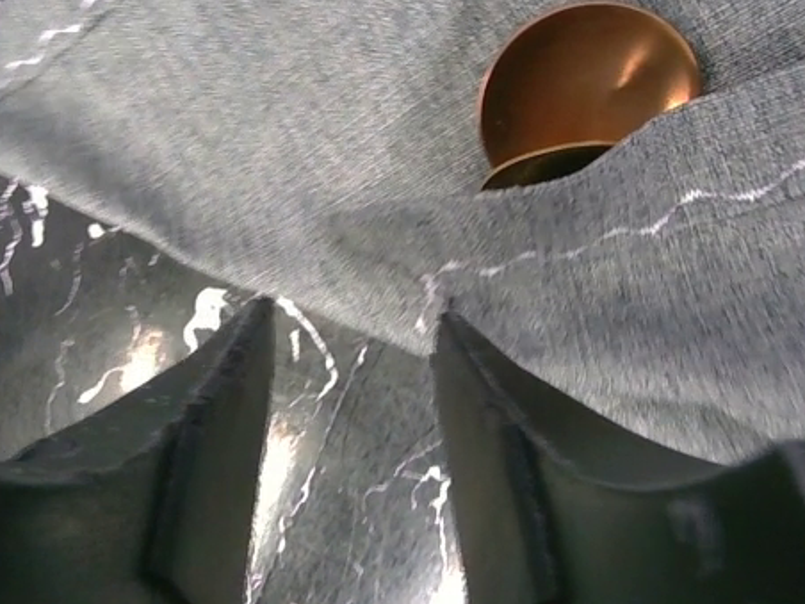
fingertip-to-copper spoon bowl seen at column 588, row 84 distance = 3.1 inches
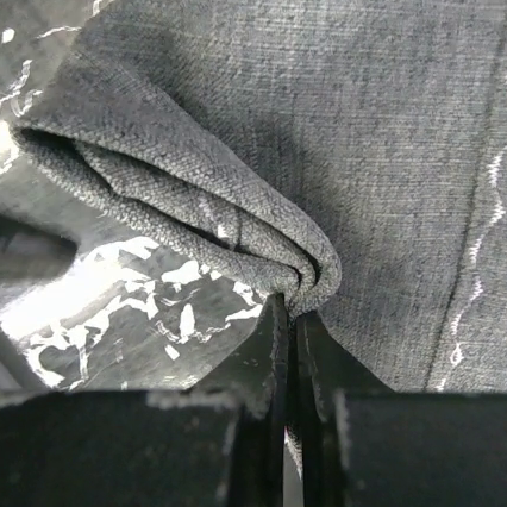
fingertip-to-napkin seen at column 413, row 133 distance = 2.5 inches
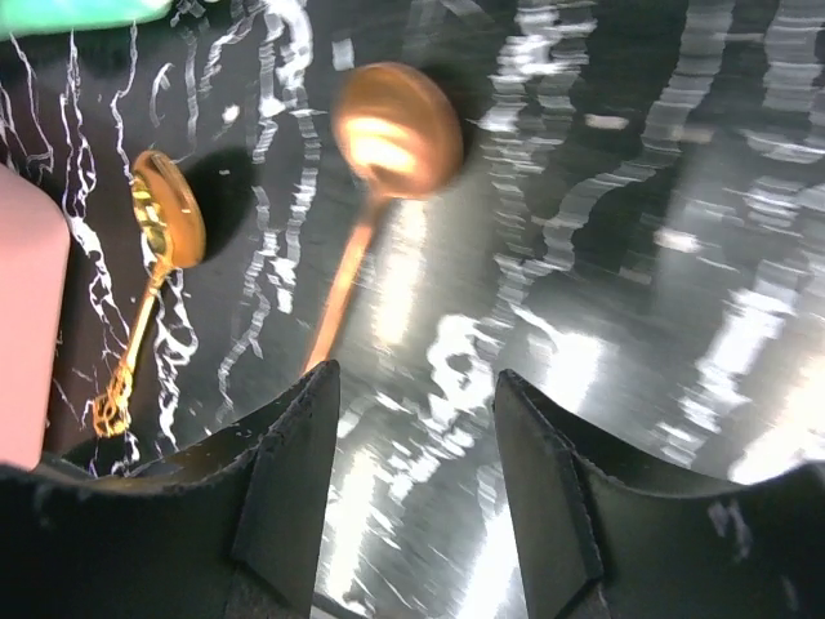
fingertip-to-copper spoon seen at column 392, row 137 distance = 3.4 inches
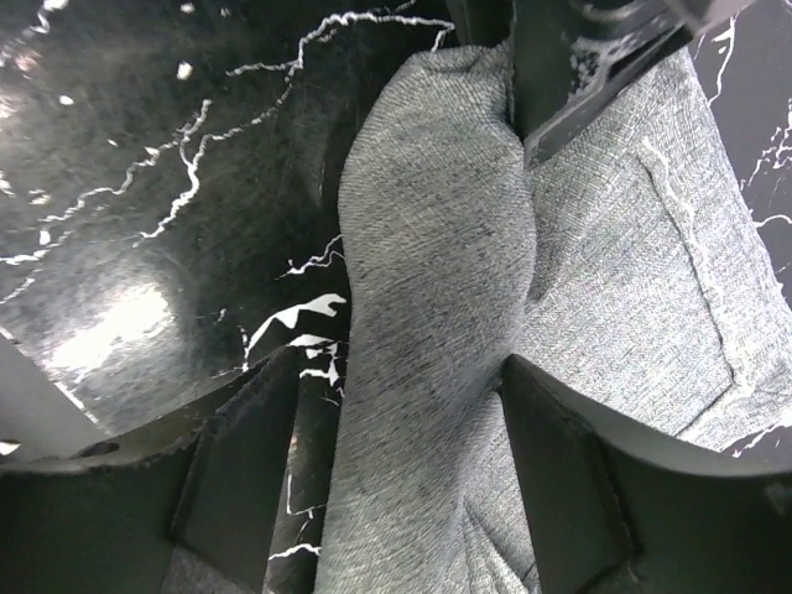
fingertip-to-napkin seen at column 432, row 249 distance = 1.6 inches
